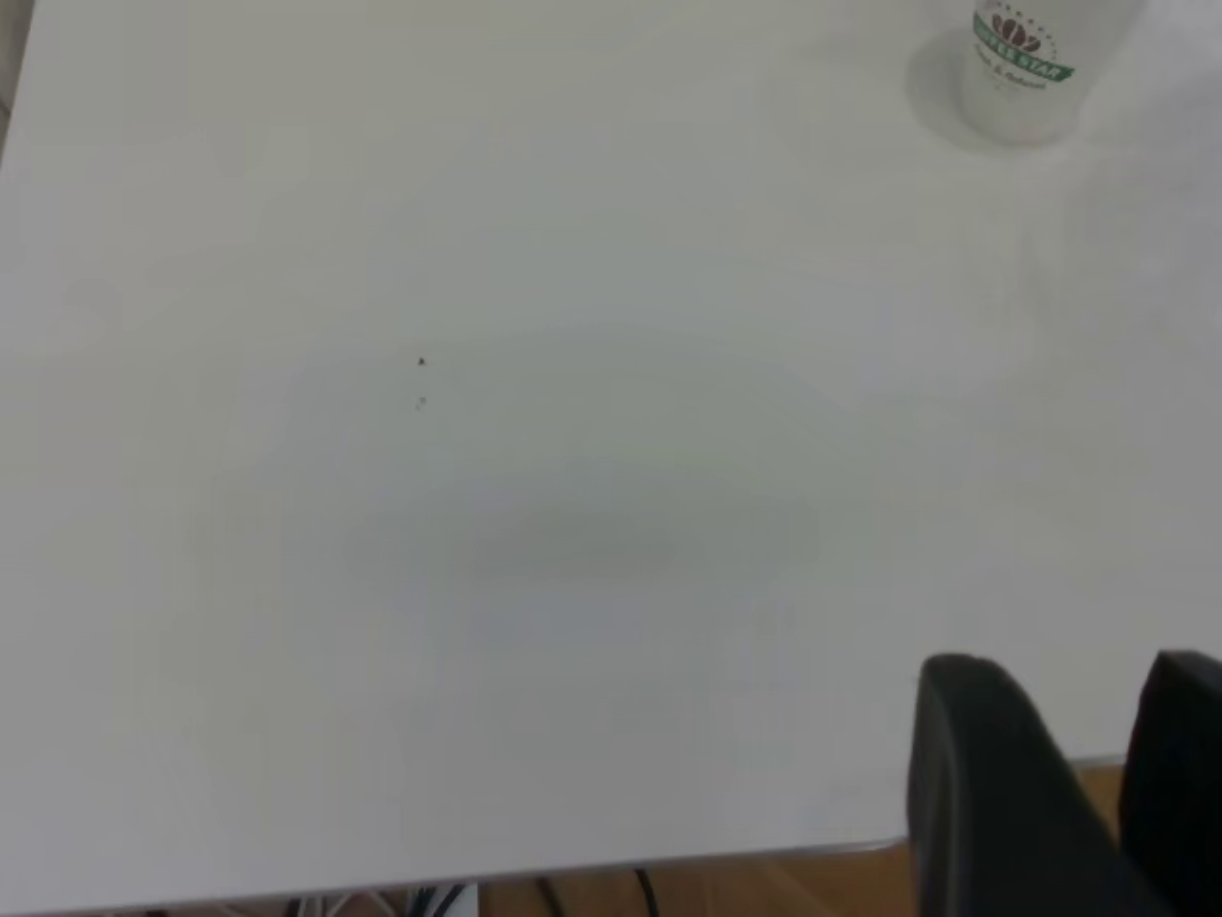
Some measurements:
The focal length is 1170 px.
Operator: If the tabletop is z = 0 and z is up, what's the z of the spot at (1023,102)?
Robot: It's 3.2 cm up.
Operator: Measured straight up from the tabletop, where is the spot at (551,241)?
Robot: It's 0.0 cm up.
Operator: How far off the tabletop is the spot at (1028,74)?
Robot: It's 5.1 cm up.
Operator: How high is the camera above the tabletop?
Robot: It's 46.8 cm up.
